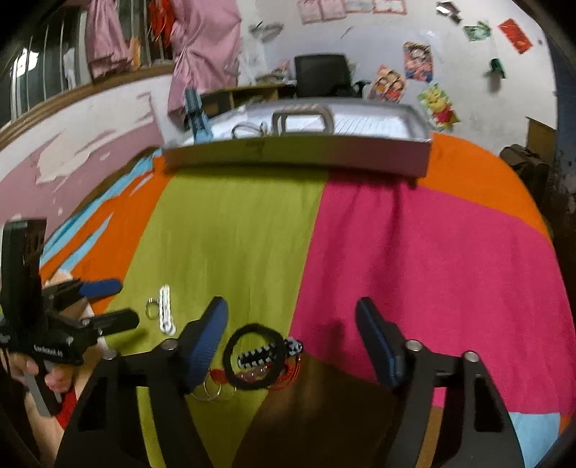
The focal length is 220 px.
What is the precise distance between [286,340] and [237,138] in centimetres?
18.9

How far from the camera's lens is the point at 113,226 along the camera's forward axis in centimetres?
27.6

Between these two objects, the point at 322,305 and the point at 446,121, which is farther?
the point at 446,121

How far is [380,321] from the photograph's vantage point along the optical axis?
0.09 meters

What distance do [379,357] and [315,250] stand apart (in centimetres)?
10.3

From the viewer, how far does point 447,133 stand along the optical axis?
1.41 m

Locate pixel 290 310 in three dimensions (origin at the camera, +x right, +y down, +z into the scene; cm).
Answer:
(0.0, 5.0, 15.7)

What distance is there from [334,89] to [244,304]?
1626 mm

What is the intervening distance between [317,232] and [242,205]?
0.269ft

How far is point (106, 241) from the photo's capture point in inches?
10.03

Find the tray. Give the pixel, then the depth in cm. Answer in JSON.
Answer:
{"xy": [299, 153], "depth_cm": 19.2}

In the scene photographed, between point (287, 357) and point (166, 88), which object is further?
point (166, 88)

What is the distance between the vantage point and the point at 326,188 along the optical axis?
19.0 centimetres

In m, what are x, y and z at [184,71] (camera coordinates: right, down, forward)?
(-0.632, -1.021, 0.905)

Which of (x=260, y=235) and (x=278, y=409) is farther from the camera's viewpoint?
(x=260, y=235)

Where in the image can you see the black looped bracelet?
(257, 356)

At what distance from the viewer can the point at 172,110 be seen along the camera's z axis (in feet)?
3.13

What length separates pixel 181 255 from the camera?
0.22 metres

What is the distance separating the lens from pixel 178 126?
42.06 inches
